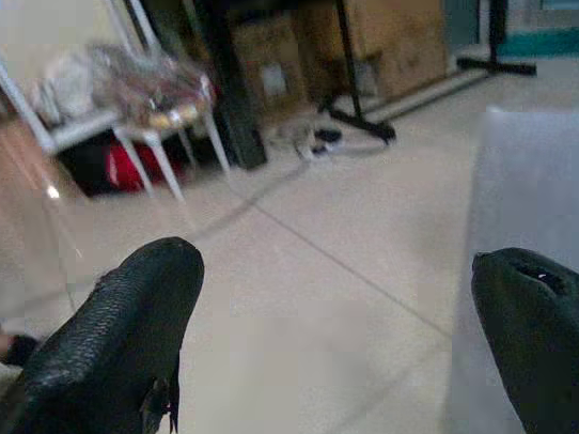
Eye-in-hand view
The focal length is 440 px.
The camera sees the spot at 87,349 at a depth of 6 cm.
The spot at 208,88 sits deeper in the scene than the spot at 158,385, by 123 cm.
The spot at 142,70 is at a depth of 119 cm.
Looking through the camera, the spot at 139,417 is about 7 cm away.
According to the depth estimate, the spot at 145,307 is 7 cm from the camera.
